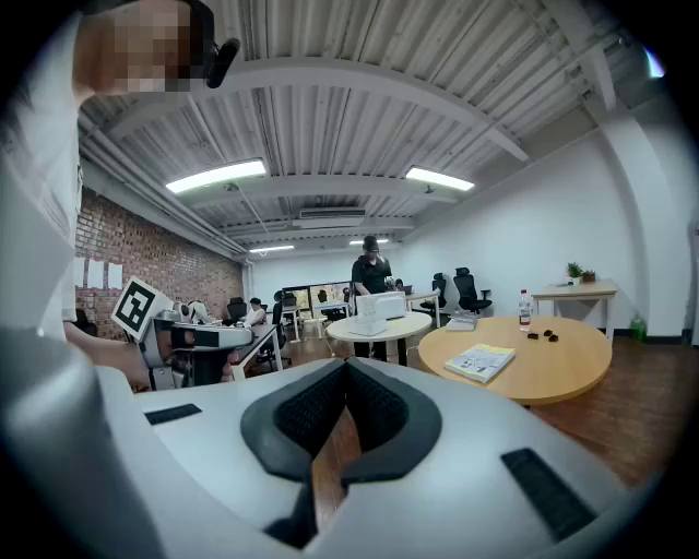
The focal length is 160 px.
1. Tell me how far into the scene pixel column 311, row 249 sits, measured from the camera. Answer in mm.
5061mm.
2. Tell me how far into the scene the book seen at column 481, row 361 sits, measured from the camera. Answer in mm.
493mm.
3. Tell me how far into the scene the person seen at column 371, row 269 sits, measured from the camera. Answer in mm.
1782mm.
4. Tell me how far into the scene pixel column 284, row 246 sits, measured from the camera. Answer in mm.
4530mm.
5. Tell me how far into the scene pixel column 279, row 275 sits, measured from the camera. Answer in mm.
5029mm.
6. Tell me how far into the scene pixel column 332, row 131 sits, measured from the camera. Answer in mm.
1649mm.
